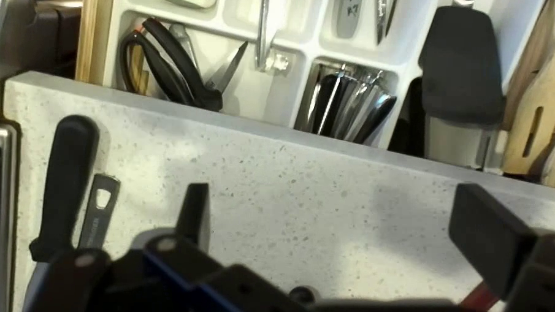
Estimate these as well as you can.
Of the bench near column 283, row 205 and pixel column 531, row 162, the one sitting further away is pixel column 531, row 162.
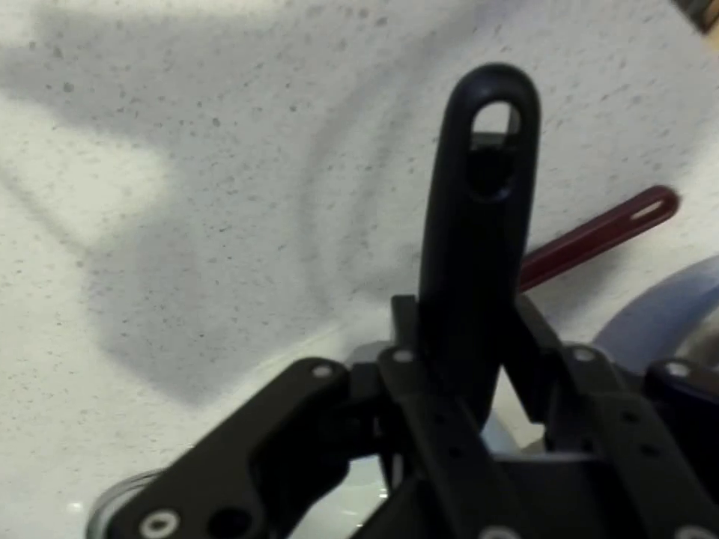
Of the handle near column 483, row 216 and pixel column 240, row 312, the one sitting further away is pixel column 240, row 312.
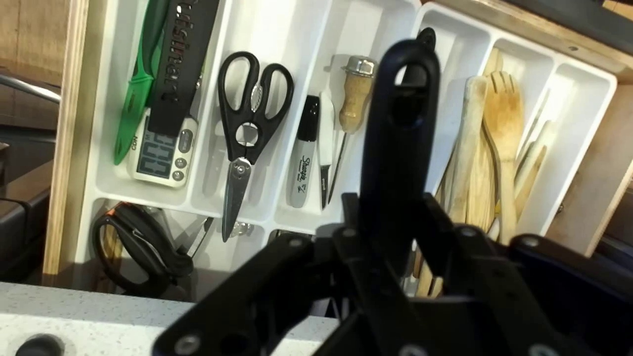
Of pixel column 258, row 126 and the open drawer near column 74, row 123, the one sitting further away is pixel column 258, row 126.
